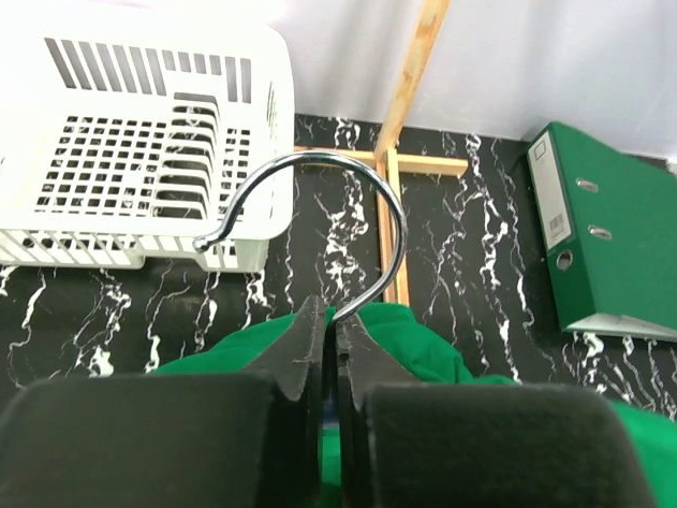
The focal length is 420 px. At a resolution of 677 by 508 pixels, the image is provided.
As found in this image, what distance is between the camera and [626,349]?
55.3cm

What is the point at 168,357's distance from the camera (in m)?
0.462

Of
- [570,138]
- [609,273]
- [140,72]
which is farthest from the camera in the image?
[570,138]

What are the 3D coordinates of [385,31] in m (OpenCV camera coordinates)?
(0.062, -0.290, 0.546)

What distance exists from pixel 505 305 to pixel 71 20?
0.651 meters

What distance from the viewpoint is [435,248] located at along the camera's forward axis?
58.3 centimetres

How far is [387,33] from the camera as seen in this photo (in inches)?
21.60

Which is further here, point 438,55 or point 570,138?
point 570,138

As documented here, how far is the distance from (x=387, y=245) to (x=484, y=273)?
14.4 centimetres

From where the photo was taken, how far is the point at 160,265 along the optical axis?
1.679 ft

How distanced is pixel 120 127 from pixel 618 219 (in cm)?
71.1

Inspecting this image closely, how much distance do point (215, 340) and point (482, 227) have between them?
0.403 m

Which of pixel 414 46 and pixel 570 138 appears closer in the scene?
pixel 414 46

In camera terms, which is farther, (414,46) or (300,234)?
(300,234)

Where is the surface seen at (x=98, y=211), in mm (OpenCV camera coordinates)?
(-299, -53, 518)

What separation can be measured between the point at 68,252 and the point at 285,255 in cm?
24.2

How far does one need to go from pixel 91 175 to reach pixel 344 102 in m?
0.372

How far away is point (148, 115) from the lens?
597 mm

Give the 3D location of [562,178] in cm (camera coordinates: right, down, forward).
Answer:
(32.1, -10.7, 59.4)

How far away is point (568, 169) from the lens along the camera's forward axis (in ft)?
1.964

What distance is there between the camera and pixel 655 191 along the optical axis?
2.187 ft

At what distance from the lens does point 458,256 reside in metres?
0.583

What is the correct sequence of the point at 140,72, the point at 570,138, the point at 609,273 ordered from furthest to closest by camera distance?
1. the point at 570,138
2. the point at 140,72
3. the point at 609,273
